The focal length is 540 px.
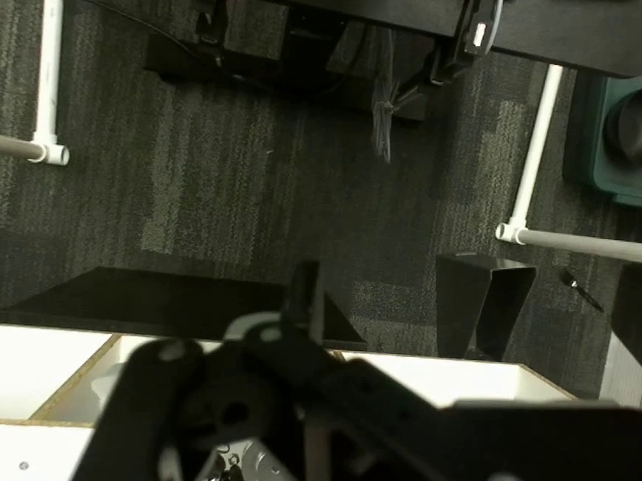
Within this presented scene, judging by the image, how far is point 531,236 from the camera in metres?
1.226

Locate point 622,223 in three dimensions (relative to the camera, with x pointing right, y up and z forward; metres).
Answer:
(0.795, 0.045, 1.370)

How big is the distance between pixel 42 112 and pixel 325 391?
1234 mm

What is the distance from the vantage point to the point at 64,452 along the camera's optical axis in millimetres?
458

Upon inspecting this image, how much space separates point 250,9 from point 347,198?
0.461m

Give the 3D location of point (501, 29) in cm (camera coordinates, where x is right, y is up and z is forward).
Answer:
(16.7, 19.5, 49.1)

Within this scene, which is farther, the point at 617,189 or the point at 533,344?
the point at 533,344

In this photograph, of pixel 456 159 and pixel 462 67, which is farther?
pixel 456 159

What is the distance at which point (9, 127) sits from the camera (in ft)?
3.845

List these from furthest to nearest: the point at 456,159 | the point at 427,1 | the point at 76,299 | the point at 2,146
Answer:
the point at 456,159 → the point at 2,146 → the point at 76,299 → the point at 427,1

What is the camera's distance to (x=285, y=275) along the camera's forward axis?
1267mm

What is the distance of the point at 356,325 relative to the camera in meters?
1.298

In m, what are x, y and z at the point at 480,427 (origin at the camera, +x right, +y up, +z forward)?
(0.024, -0.028, 0.080)

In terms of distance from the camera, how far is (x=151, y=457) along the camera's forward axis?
0.083 metres

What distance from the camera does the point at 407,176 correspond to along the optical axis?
1.286 metres

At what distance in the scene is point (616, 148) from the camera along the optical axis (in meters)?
1.164

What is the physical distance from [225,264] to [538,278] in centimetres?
78.6

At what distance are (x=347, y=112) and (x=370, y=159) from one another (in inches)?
4.72

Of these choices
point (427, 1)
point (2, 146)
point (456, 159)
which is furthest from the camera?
point (456, 159)

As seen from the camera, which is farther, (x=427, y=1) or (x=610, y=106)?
(x=610, y=106)

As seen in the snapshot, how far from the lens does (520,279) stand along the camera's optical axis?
41.96 inches

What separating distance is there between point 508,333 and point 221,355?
110.6cm

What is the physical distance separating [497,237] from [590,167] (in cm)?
26.9
